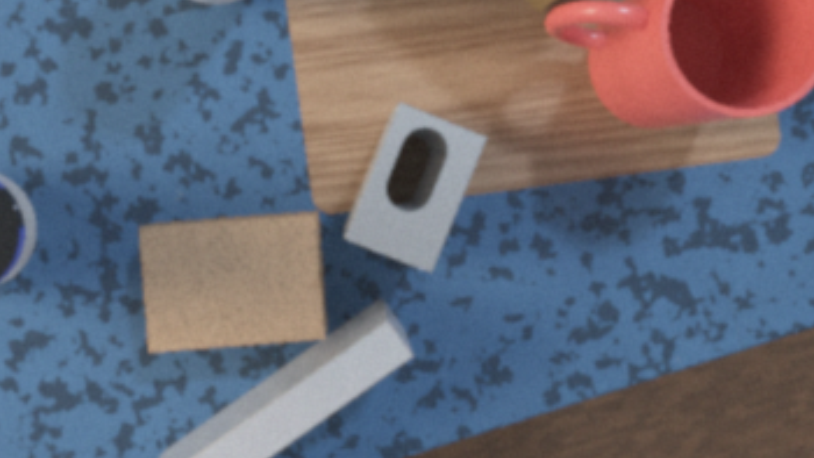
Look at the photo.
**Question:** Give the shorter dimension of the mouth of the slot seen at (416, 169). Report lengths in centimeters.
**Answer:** 2.1

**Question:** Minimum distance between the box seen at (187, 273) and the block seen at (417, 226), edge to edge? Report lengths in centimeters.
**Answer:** 1.4

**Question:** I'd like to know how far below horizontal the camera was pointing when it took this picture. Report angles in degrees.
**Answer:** 84

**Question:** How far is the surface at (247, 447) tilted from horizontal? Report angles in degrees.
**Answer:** 0

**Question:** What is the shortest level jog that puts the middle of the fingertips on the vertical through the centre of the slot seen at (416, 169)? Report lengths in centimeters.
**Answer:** 7.1

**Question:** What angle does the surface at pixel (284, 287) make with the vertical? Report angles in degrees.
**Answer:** 90

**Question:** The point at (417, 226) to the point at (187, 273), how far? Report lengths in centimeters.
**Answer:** 11.9

